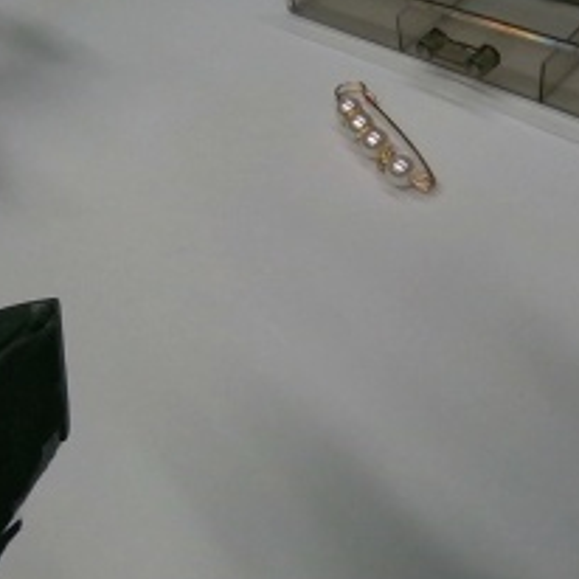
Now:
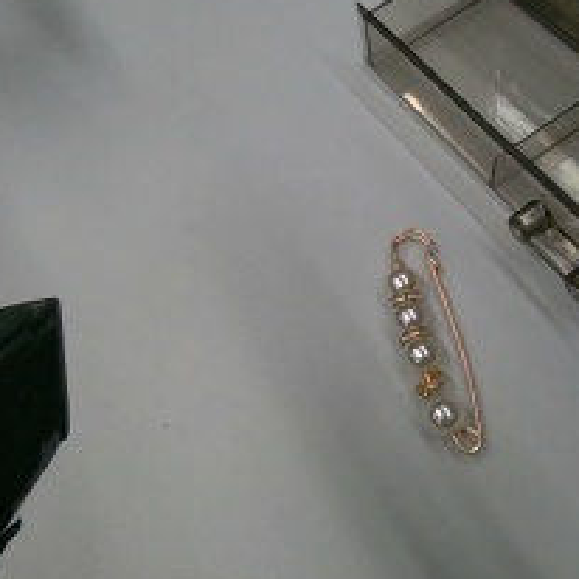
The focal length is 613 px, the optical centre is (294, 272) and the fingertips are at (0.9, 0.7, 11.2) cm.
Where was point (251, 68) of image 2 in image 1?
[203, 35]
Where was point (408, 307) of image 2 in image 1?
[358, 116]
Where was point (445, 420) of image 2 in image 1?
[403, 169]
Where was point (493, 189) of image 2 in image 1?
[403, 51]
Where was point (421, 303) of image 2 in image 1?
[367, 113]
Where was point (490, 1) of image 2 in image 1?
out of view
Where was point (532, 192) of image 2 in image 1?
[428, 18]
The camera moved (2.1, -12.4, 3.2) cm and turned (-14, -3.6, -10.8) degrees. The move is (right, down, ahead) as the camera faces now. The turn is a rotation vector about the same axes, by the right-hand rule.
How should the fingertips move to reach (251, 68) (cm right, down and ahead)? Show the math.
Same point in image 1: (203, 35)
Lens distortion: small
Without the rotation = (203, 35) rotated by (14, 3.6, 10.8) degrees = (299, -168)
Disparity in y = -168 − 68 = -236 px
Pixels from centre = -168 − 272 = -440 px
Depth = (focal length × move down − pixels from centre × move ahead) / disparity = (613 × (-12.4) − (-440) × 3.2) / (-236) = (-7601.2 − (-1408)) / (-236) = -6193.2 / (-236) = 26.2 cm
Right of the camera = (x − centre x) × depth / focal length = (251 − 294) × 26.2 / 613 = -1.8 cm
Down from the camera = (y − centre y) × depth / focal length = (68 − 272) × 26.2 / 613 = -8.7 cm
From the fingertips = (right, down, depth) − fingertips = (-1.8, -8.7, 26.2) − (0.9, 0.7, 11.2) = (-2.7, -9.4, 15.0) cm
Between the fingers? no
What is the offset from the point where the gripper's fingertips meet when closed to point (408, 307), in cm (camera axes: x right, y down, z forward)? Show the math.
Same point in image 1: (358, 116)
Lens distortion: small
Without the rotation = (358, 116) rotated by (14, 3.6, 10.8) degrees = (452, -39)
Disparity in y = -39 − 307 = -346 px
Pixels from centre = -39 − 272 = -311 px
Depth = (focal length × move down − pixels from centre × move ahead) / disparity = (613 × (-12.4) − (-311) × 3.2) / (-346) = (-7601.2 − (-995.2)) / (-346) = -6606 / (-346) = 19.1 cm
Right of the camera = (x − centre x) × depth / focal length = (408 − 294) × 19.1 / 613 = 3.6 cm
Down from the camera = (y − centre y) × depth / focal length = (307 − 272) × 19.1 / 613 = 1.1 cm
From the fingertips = (right, down, depth) − fingertips = (3.6, 1.1, 19.1) − (0.9, 0.7, 11.2) = (2.7, 0.4, 7.9) cm
Between the fingers? no
